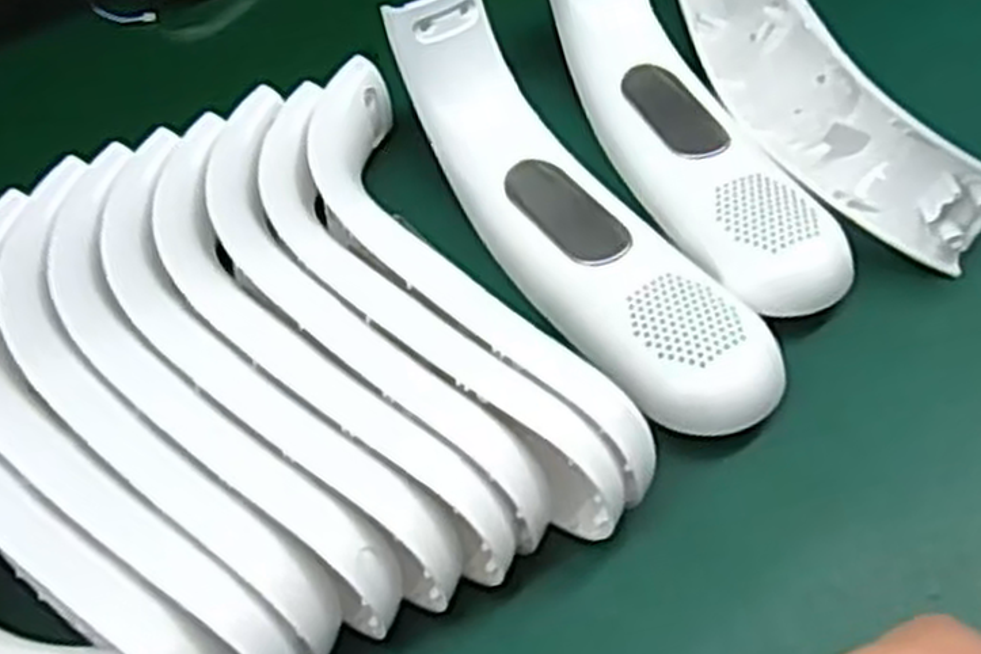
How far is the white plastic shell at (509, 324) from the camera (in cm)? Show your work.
Edges: (350, 182), (653, 480)
Actual size ~ 14.4 cm
Size in pixels = sqrt((653 - 350)**2 + (480 - 182)**2) = 425 px
Focal length ~ 1080 px
Depth = focal length * actual size / size in pixels = 1080 * 14.4 / 425 = 36.6 cm
